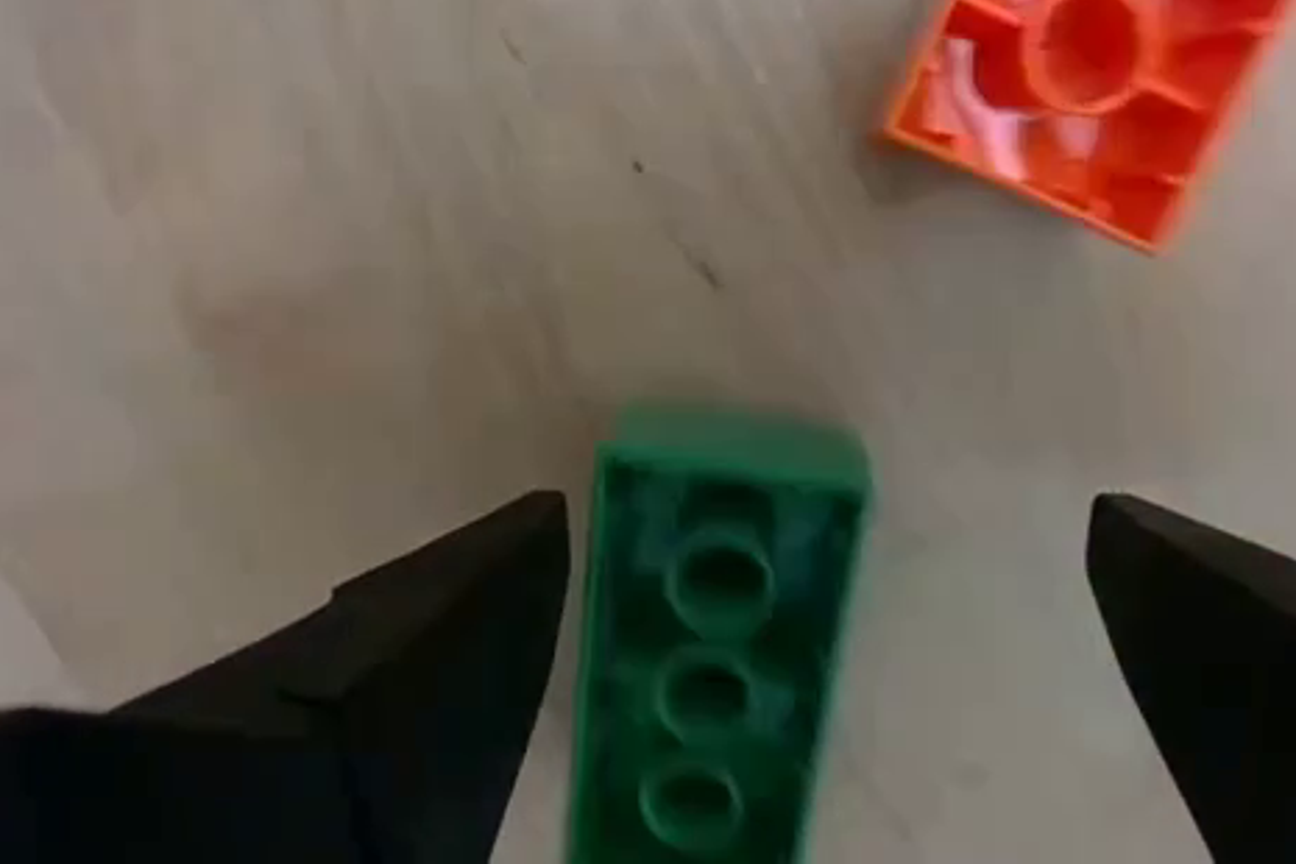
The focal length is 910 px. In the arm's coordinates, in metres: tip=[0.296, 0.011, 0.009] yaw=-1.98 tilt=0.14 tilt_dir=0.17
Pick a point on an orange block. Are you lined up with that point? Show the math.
Orange block: at (1113, 34)
Where the gripper would land: (842, 521)
Offset right in the image: about 0.024 m
Offset up in the image: about 0.054 m
Image right, in the arm's axes = (cos(yaw), sin(yaw)) = (cos(-1.98), sin(-1.98)) = (-0.398, -0.917)
Image up, in the arm's axes = (-sin(yaw), cos(yaw)) = (0.917, -0.398)
Move = offset right * image right + offset up * image up = 0.024 * (-0.398, -0.917) + 0.054 * (0.917, -0.398) = (0.040, -0.043) m
Target = tip + move = (0.296, 0.011) + (0.040, -0.043) = (0.336, -0.032) m
Length of the move = sqrt(0.040^2 + (-0.043)^2) = 0.059 m
Lined up (within 0.02 m)? 0.059 >= 0.02, so no
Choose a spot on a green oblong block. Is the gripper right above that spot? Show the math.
Green oblong block: at (709, 628)
Where the gripper would land: (842, 521)
Offset right in the image: about -0.014 m
Offset up in the image: about -0.007 m
Image right, in the arm's axes = (cos(yaw), sin(yaw)) = (cos(-1.98), sin(-1.98)) = (-0.398, -0.917)
Image up, in the arm's axes = (-sin(yaw), cos(yaw)) = (0.917, -0.398)
Move = offset right * image right + offset up * image up = -0.014 * (-0.398, -0.917) + (-0.007) * (0.917, -0.398) = (-0.001, 0.016) m
Target = tip + move = (0.296, 0.011) + (-0.001, 0.016) = (0.295, 0.027) m
Length of the move = sqrt((-0.001)^2 + 0.016^2) = 0.016 m
Lined up (within 0.02 m)? 0.016 < 0.02, so yes
